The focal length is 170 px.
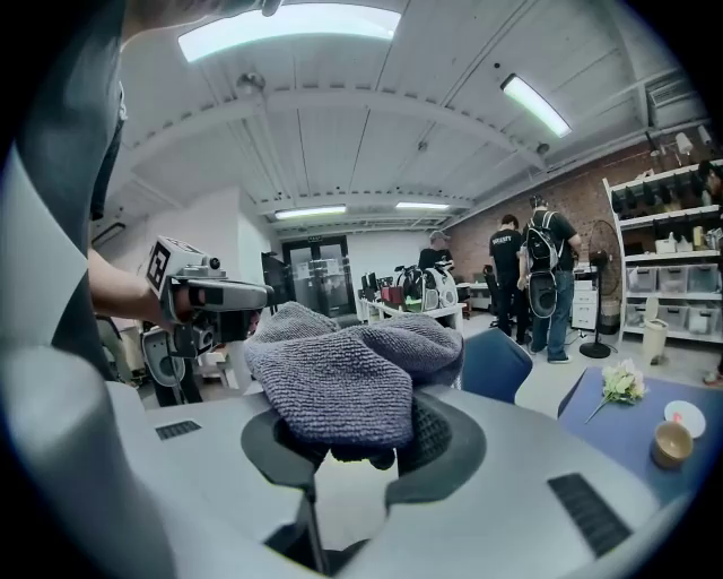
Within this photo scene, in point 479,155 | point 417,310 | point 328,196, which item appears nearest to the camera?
point 417,310

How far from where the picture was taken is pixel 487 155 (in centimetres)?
204.8

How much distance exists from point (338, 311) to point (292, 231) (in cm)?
268.3

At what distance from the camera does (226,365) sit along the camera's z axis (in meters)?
1.672

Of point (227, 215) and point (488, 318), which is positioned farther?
point (488, 318)

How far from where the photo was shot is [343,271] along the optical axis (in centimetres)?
513.7

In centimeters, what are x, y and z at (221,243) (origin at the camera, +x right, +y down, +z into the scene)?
(-206.6, -70.8, 203.5)

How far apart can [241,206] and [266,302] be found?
9.953 ft

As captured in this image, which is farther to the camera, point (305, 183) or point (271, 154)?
point (305, 183)

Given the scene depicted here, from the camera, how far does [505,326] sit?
2.055 m

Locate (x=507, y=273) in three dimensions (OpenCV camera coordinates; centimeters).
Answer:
(199.8, -26.6, 196.7)

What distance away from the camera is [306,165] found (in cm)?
214.5

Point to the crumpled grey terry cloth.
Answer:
[345, 373]

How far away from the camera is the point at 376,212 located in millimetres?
4098

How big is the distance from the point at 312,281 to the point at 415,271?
3912 millimetres

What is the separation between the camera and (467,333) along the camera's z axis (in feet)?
9.399

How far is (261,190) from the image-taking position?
2.463m

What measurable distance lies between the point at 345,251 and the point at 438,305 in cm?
401.5
